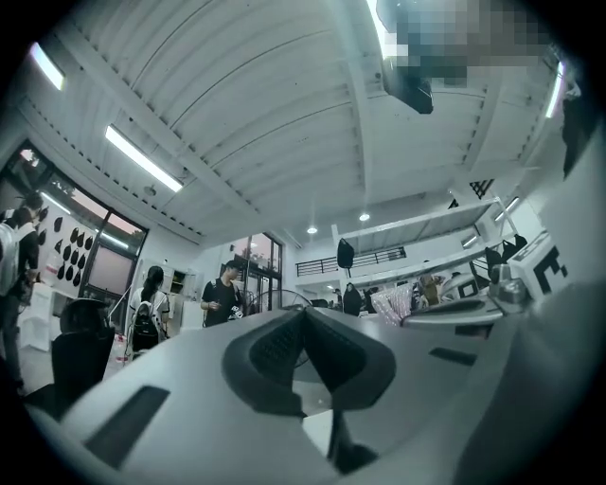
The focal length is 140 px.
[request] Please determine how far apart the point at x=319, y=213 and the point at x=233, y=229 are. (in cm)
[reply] 182.6 cm or so.
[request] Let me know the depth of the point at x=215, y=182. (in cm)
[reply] Looks like 170.2 cm.
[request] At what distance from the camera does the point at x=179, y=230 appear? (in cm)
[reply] The camera is 256.8 cm from the point at x=179, y=230.
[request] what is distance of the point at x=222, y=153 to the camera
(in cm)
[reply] Depth: 145.7 cm.
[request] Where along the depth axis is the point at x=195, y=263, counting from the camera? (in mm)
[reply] Approximately 2852 mm.
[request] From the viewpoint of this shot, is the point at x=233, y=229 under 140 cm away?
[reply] Nope.
